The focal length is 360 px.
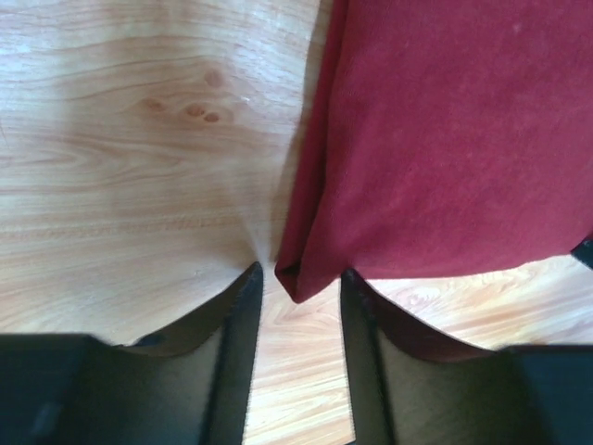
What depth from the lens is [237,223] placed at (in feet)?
0.439

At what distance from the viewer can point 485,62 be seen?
0.397 feet

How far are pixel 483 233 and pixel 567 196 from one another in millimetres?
58

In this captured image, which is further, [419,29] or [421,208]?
[421,208]

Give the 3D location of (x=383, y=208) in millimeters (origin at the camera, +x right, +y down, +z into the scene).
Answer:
(30, -6, 136)

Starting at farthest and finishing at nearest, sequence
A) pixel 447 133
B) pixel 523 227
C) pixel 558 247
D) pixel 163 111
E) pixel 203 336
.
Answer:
pixel 558 247 → pixel 523 227 → pixel 447 133 → pixel 163 111 → pixel 203 336

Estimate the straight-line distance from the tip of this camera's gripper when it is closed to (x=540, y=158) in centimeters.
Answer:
11.4

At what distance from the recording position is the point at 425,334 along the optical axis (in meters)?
0.079

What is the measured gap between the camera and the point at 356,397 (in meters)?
0.099

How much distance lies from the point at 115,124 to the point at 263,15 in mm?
51

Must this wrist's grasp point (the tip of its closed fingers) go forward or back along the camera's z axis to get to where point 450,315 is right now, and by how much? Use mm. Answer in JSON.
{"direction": "forward", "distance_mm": 95}

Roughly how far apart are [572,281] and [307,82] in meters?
0.305

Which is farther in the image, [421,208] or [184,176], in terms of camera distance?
[421,208]

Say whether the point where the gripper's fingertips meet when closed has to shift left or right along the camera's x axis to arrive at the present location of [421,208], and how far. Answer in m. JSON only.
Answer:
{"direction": "right", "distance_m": 0.048}

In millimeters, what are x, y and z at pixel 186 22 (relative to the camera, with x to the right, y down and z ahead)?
(-30, -52, 93)

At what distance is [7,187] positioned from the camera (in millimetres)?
97

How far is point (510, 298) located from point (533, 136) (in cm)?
16.7

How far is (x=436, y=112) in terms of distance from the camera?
125 millimetres

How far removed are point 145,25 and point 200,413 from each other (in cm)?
9.0

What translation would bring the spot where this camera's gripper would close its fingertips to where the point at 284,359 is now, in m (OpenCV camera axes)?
(-0.008, 0.052, 0.045)

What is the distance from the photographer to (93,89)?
93mm

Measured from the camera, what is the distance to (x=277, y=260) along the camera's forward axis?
0.152 m

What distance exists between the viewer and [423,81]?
118mm

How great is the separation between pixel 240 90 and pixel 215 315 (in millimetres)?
65

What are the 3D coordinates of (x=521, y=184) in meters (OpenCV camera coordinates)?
(0.096, -0.018, 0.157)

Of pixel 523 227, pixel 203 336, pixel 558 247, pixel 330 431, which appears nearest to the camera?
pixel 203 336

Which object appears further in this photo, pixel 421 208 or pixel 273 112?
pixel 421 208
